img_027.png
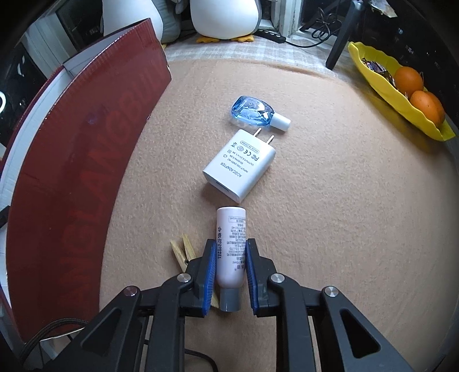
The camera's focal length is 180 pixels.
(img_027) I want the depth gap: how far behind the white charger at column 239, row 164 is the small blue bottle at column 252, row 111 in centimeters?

~2.6 cm

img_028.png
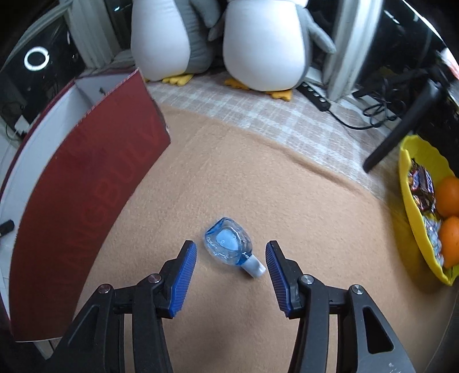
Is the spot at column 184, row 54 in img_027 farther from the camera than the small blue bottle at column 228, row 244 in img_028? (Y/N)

Y

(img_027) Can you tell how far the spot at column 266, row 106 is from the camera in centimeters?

~15.2 cm

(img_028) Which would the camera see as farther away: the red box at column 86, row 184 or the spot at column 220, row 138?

the spot at column 220, row 138

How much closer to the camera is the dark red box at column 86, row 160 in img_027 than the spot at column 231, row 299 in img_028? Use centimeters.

3.2 cm

